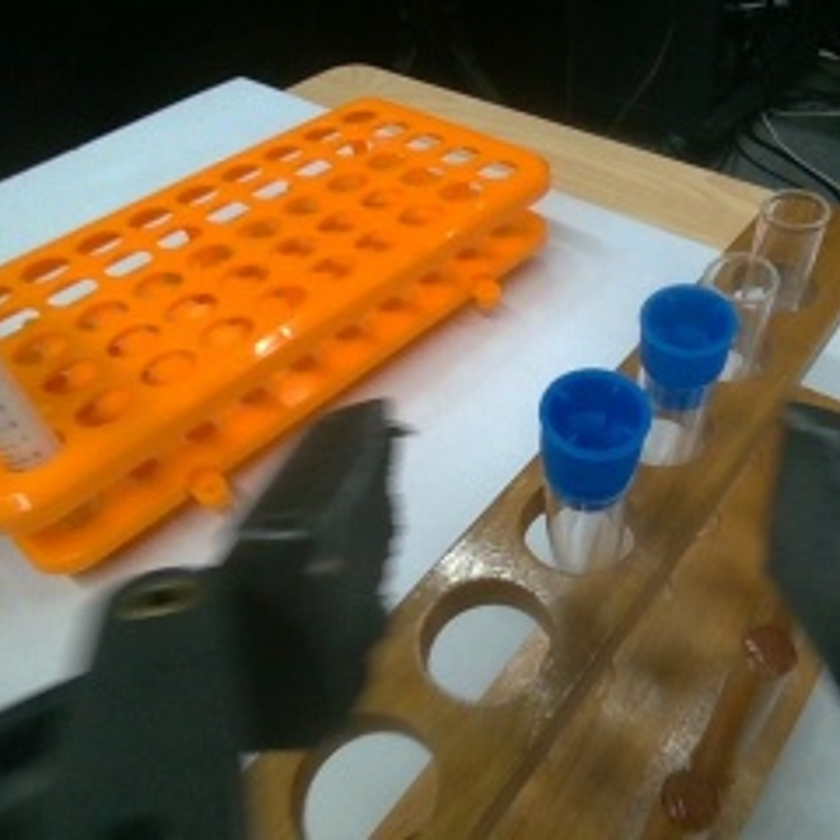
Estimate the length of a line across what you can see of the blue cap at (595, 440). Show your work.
Real size ≈ 2.1 cm
Edges: (595, 369), (595, 505)
Apparent size = 505 - 369 = 136 px
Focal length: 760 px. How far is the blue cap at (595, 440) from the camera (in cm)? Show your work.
Distance from the camera = focal length * real size / apparent size = 760 * 2.1 / 136 = 11.7 cm
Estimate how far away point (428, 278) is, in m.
0.311
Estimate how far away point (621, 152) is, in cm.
46.2
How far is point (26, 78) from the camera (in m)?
0.895
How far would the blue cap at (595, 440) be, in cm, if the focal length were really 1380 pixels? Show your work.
Distance from the camera = focal length * real size / apparent size = 1380 * 2.1 / 136 = 21.3 cm
